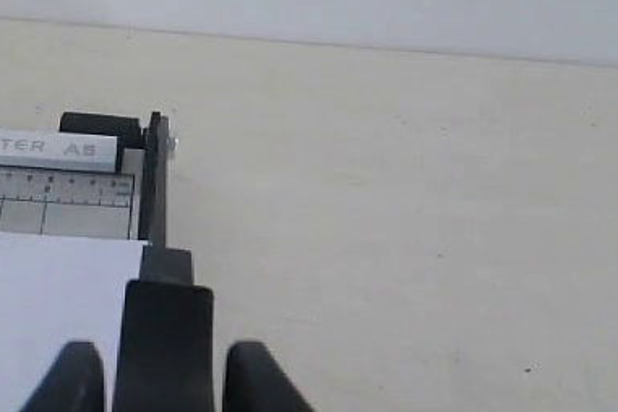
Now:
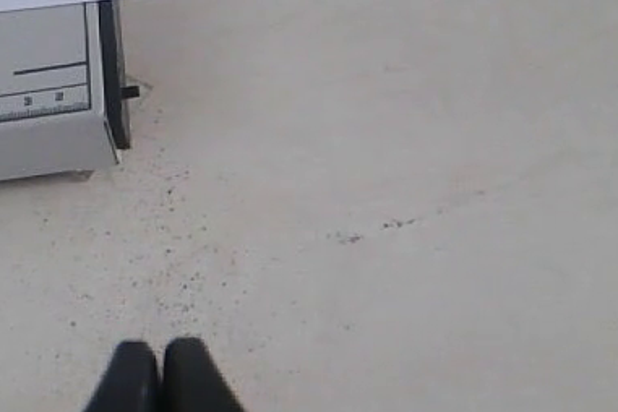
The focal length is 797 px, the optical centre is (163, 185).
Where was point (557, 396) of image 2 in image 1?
out of view
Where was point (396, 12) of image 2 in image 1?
out of view
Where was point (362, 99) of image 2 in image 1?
out of view
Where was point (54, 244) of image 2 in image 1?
out of view
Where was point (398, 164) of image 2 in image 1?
out of view
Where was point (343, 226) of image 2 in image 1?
out of view
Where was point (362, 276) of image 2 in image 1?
out of view
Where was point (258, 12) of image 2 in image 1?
out of view
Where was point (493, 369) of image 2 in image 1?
out of view
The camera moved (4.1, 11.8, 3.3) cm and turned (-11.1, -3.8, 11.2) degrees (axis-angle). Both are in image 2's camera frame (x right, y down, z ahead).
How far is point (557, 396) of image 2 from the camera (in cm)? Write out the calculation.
Match in image 1: out of view, so can't triangulate
Depth by eye ≈ 22.0 cm
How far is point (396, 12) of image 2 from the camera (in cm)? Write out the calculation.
Match in image 1: out of view, so can't triangulate
Depth by eye ≈ 28.7 cm
